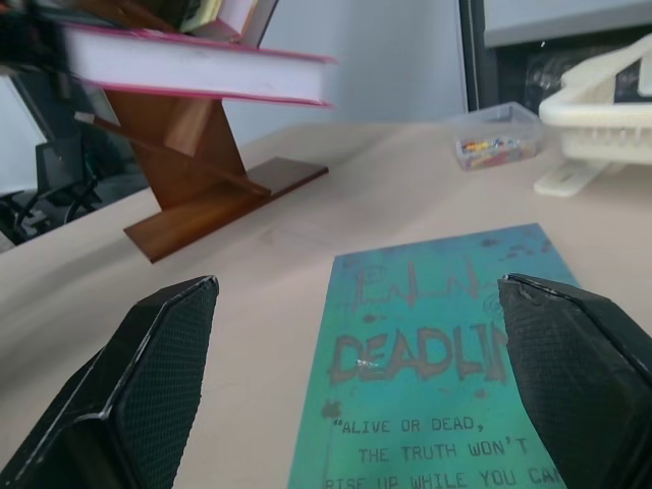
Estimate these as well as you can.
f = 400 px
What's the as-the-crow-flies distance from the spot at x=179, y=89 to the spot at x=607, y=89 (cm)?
around 34.2 centimeters
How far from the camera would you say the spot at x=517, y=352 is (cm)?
around 9.1 centimeters
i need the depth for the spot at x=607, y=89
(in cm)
around 33.4 centimeters
